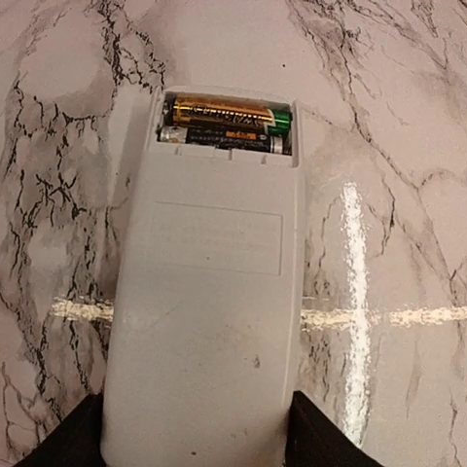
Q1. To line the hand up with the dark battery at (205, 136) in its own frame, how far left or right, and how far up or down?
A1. right 0.4 centimeters, up 7.5 centimeters

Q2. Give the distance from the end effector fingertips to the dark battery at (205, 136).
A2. about 8.9 centimeters

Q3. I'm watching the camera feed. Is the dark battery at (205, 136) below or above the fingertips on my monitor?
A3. above

